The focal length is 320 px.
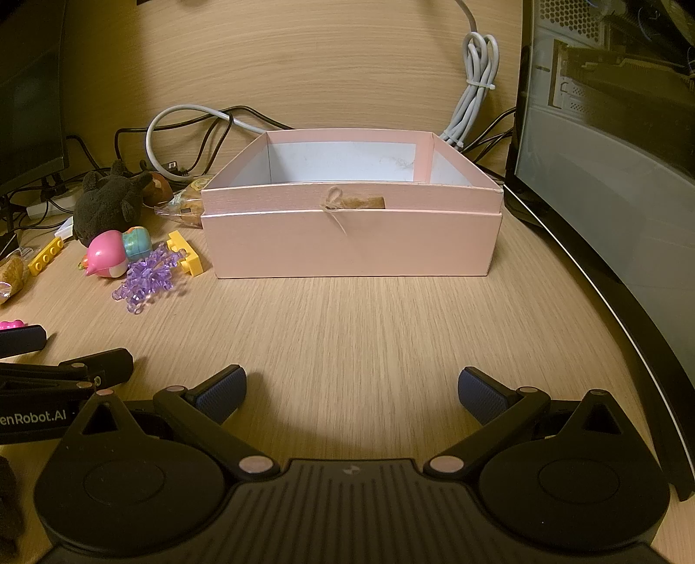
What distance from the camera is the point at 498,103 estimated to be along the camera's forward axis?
12.69 inches

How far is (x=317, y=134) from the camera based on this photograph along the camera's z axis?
1.078 ft

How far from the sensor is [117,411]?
2.51 inches

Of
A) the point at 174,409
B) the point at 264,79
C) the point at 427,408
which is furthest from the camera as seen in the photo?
the point at 264,79

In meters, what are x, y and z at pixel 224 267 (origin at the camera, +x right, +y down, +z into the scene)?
(-0.091, -0.023, 0.211)

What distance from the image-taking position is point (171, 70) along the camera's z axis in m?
0.306

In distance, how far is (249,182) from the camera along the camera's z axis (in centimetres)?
27.1

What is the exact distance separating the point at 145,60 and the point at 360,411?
512mm

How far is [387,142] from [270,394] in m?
0.303

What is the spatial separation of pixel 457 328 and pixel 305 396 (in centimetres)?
9.3

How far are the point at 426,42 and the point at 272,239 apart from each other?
317 millimetres

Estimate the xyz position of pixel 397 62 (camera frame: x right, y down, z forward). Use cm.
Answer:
(5.0, -28.6, 31.1)

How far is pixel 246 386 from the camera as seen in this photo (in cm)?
13.6

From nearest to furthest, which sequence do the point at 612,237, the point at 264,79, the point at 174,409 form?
1. the point at 174,409
2. the point at 612,237
3. the point at 264,79

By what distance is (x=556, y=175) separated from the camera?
22.7 centimetres

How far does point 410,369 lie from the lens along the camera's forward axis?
15.7cm

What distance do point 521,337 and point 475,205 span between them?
0.086 meters

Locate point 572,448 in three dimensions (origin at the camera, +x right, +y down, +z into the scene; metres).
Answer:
(0.048, 0.033, 0.055)

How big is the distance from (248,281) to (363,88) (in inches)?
11.24

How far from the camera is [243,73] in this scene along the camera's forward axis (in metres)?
0.320

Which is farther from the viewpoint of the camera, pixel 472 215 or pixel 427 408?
pixel 472 215

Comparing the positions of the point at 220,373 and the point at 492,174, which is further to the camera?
the point at 492,174

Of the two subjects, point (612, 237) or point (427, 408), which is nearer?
point (427, 408)
